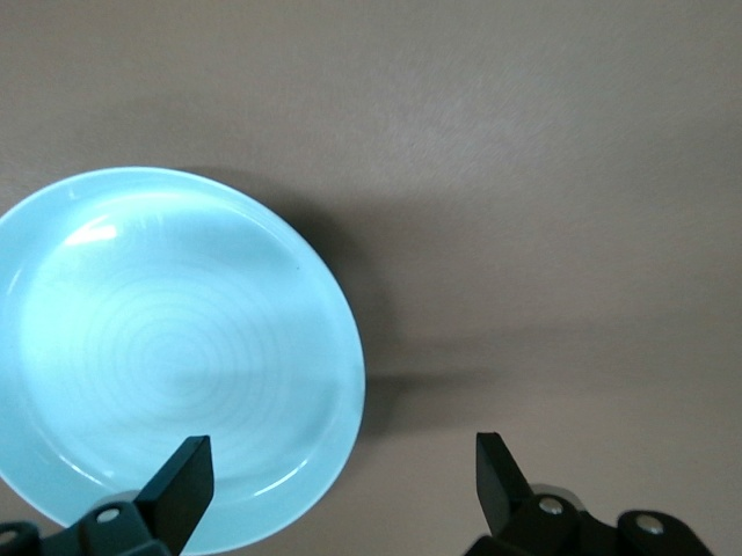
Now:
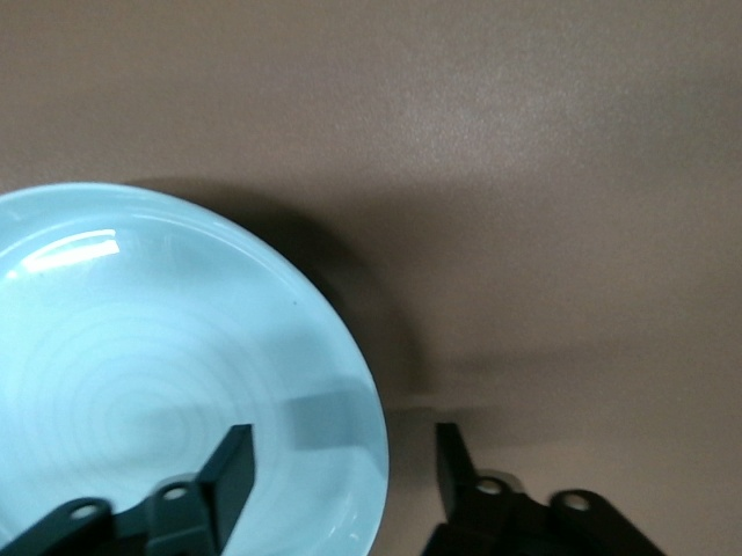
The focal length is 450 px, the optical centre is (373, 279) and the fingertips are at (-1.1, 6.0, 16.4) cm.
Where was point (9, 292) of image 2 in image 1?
[63, 258]
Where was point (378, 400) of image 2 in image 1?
[363, 370]
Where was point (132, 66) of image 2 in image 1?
[181, 80]
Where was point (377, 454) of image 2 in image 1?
[354, 414]
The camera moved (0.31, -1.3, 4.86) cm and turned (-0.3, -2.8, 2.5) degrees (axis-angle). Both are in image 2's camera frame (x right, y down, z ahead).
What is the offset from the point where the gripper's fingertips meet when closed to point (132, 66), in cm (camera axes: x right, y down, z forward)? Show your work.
In image 1: (181, 80)
Lens distortion: small
Without the rotation = (181, 80) rotated by (0.3, 2.8, -2.5) degrees = (198, 89)
Disparity in x = 198 - 132 = 66 px
Pixels from centre = 198 - 373 = -175 px
Depth = (focal length · move right - pixels from centre · move ahead) / disparity = (450 · 0.31 - (-175) · 4.86) / 66 = (139.5 - (-850.5)) / 66 = 990 / 66 = 15.0 cm
Right of the camera = (x - centre x) · depth / focal length = (132 - 373) · 15.0 / 450 = -8.0 cm
Down from the camera = (y - centre y) · depth / focal length = (66 - 279) · 15.0 / 450 = -7.1 cm
From the fingertips = (right, down, depth) - fingertips = (-8.0, -7.1, 15.0) - (-1.1, 6.0, 16.4) = (-6.9, -13.1, -1.4) cm
Is that point where the fingertips would close? no
